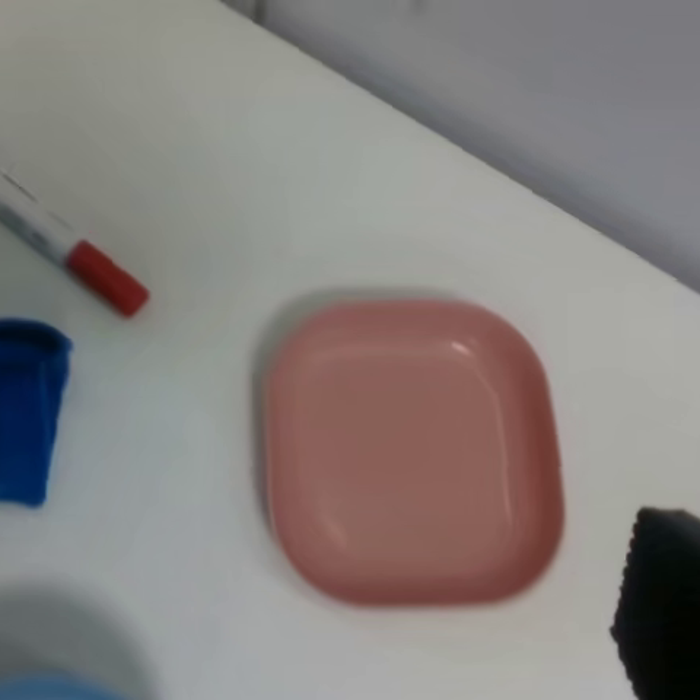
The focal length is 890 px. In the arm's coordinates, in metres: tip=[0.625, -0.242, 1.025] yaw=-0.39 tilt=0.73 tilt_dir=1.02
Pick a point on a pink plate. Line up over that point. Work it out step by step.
Pink plate: pixel (413, 445)
Spot straight below the gripper: (149, 621)
Offset right in the image ≈ 0.115 m
Offset up in the image ≈ 0.074 m
Image right, in the arm's axes = (cos(yaw), sin(yaw)) = (cos(-0.39), sin(-0.39)) = (0.925, -0.380)
Image up, in the arm's axes = (-sin(yaw), cos(yaw)) = (0.380, 0.925)
Move = offset right × image right + offset up × image up = 0.115 × (0.925, -0.380) + 0.074 × (0.380, 0.925) = (0.134, 0.025) m
Target = tip + move = (0.625, -0.242) + (0.134, 0.025) = (0.759, -0.217) m
Length of the move = √(0.134² + 0.025²) = 0.136 m
Lined up before moving (within 0.02 m)? 0.136 ≥ 0.02, so no
